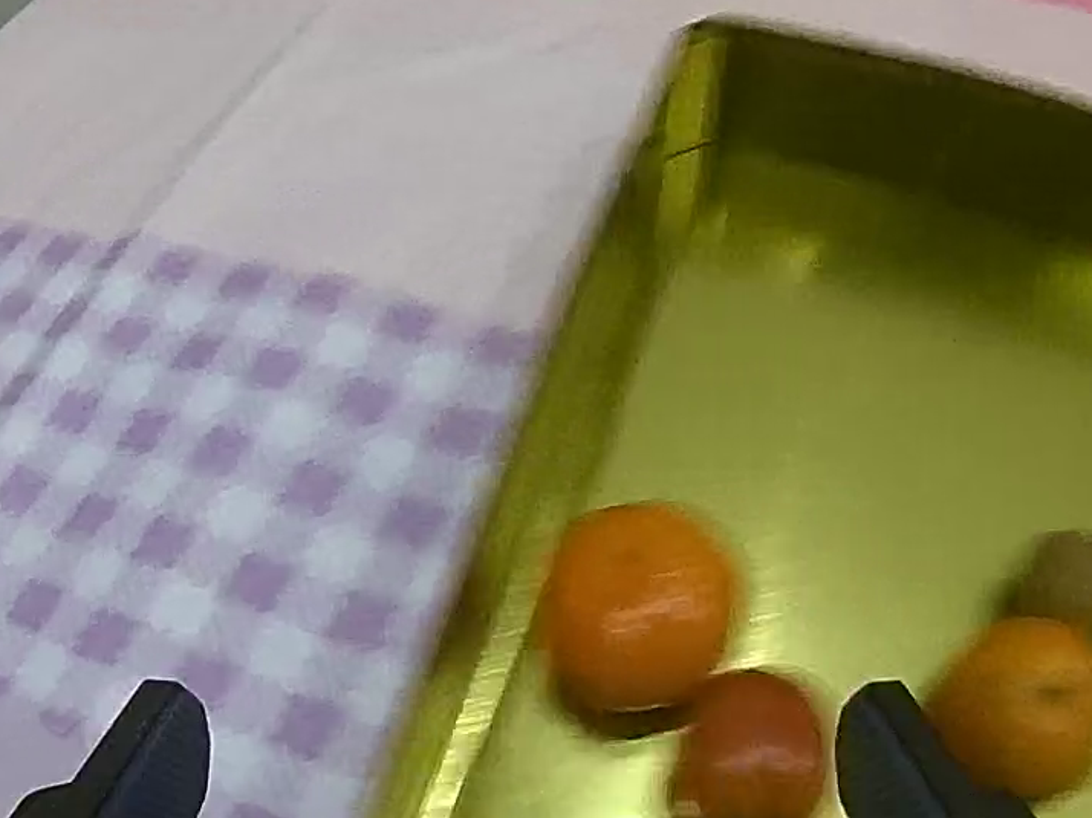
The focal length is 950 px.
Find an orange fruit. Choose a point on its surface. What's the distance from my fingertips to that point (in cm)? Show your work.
Where the fingertips would meet: pixel (520, 686), depth ≈ 13.1 cm
Orange fruit: pixel (635, 613), depth ≈ 16.4 cm
Forward = object depth - fingertip depth = 16.4 - 13.1 = 3.3 cm
Right of the fingertips ≈ 2.0 cm
Down from the fingertips ≈ -0.4 cm
Distance = sqrt(forward^2 + right^2 + down^2) = sqrt(3.3^2 + 2.0^2 + (-0.4)^2) = 3.9 cm
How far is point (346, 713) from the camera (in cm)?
19.0
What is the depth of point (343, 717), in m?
0.190
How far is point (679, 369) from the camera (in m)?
0.233
